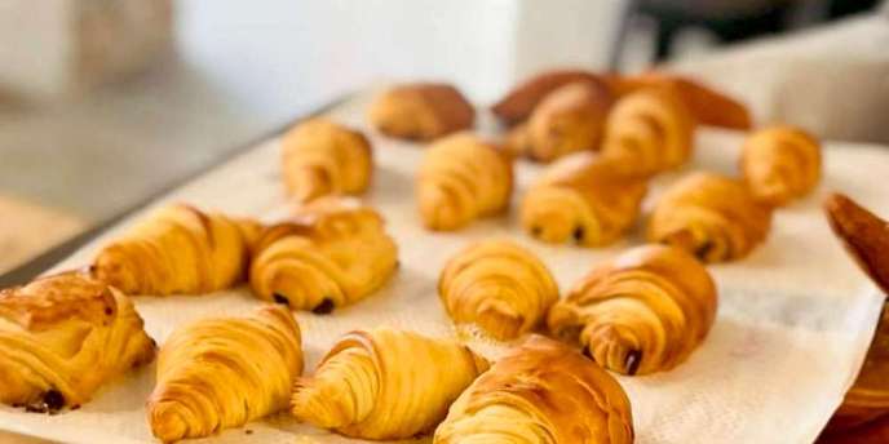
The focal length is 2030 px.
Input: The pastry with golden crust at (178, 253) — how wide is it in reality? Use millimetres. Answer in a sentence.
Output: My estimate is 46 mm.
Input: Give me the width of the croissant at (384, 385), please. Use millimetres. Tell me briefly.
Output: 50 mm
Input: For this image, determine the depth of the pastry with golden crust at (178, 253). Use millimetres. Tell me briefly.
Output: 1065 mm from the camera.
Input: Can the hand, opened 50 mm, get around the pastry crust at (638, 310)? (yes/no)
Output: no
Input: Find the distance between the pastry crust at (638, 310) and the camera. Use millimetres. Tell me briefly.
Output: 1021 mm, roughly.
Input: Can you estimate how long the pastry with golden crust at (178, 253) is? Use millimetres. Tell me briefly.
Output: around 87 mm
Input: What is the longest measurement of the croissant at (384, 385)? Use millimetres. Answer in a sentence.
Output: I'd put the croissant at (384, 385) at 91 mm.
